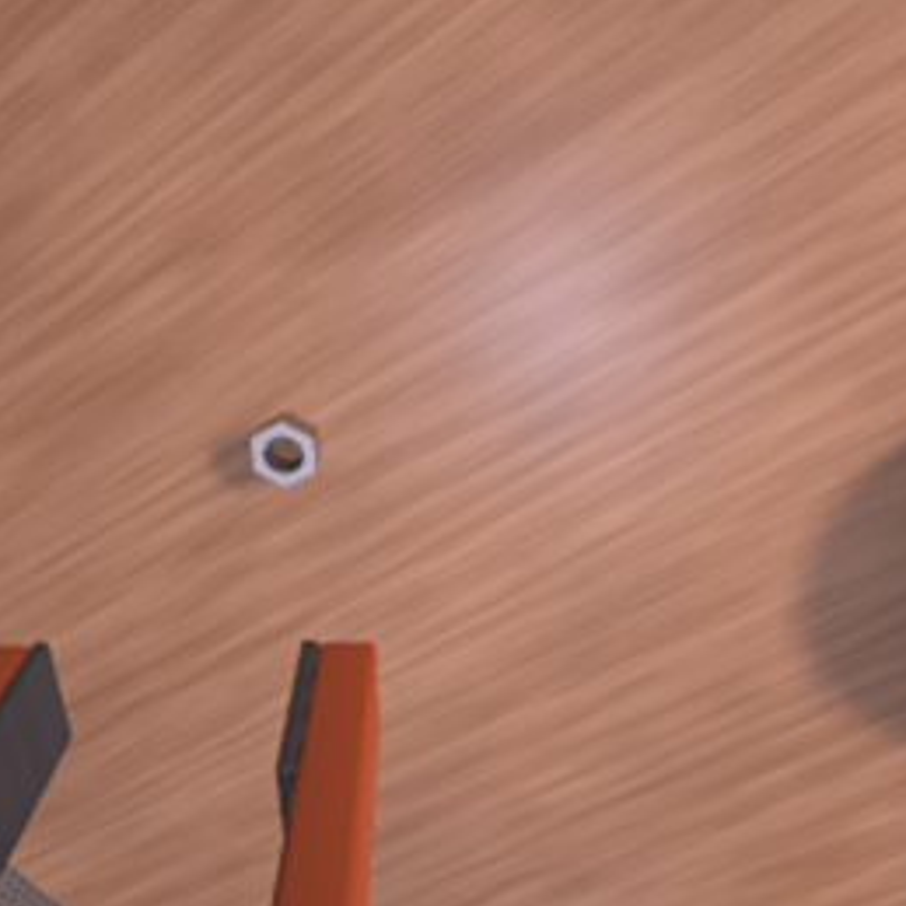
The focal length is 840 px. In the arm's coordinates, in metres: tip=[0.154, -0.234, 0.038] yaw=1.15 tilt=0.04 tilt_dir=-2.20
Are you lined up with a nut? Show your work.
Nut: at (274, 459)
Where the gripper would land: (278, 475)
Offset right in the picture ≈ 0.000 m
Offset up in the picture ≈ 0.005 m
Picture right, in the arm's axes = (cos(yaw), sin(yaw)) = (cos(1.15), sin(1.15)) = (0.408, 0.913)
Picture up, in the arm's axes = (-sin(yaw), cos(yaw)) = (-0.913, 0.408)
Move = offset right × picture right + offset up × picture up = 0.000 × (0.408, 0.913) + 0.005 × (-0.913, 0.408) = (-0.005, 0.002) m
New position = tip + move = (0.154, -0.234) + (-0.005, 0.002) = (0.149, -0.232) m
Length of the move = √((-0.005)² + 0.002²) = 0.005 m
Lined up (within 0.02 m)? 0.005 < 0.02, so yes
